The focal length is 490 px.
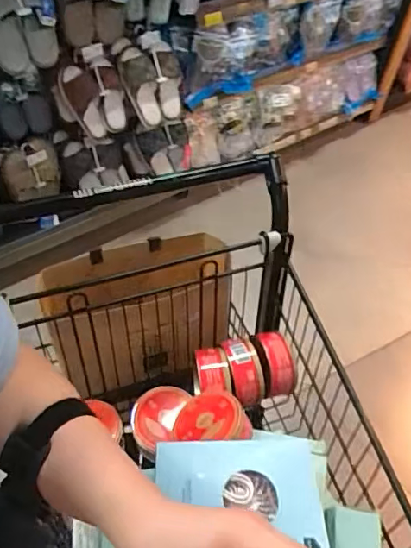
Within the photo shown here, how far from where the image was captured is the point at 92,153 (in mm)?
1902

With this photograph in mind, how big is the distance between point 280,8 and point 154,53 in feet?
2.127

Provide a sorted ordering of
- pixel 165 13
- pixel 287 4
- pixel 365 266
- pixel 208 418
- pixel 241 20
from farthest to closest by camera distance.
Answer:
pixel 365 266
pixel 287 4
pixel 241 20
pixel 165 13
pixel 208 418

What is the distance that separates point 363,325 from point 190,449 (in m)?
1.737

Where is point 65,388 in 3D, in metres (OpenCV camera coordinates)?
(-0.119, 0.097, 0.415)

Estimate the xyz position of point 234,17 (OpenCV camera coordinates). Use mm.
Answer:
(109, -963, 1789)

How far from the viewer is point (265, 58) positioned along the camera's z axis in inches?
85.07

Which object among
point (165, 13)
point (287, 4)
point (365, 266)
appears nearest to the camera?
point (165, 13)

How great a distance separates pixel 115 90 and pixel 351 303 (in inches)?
53.41

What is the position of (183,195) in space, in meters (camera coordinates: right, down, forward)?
(-0.102, -0.364, 2.231)

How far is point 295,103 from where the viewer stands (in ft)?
7.813

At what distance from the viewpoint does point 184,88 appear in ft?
6.413

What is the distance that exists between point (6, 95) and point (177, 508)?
5.487ft

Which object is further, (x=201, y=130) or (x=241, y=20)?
(x=201, y=130)

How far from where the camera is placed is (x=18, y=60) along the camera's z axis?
1.410m

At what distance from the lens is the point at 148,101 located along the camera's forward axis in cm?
175.2

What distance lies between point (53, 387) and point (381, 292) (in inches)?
78.59

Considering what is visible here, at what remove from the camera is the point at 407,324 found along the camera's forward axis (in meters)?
2.126

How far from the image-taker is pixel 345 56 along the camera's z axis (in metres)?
2.621

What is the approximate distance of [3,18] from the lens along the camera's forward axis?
4.472 ft

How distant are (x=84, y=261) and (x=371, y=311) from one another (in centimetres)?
164.0

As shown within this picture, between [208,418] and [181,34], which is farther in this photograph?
[181,34]

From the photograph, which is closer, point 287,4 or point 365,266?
point 287,4
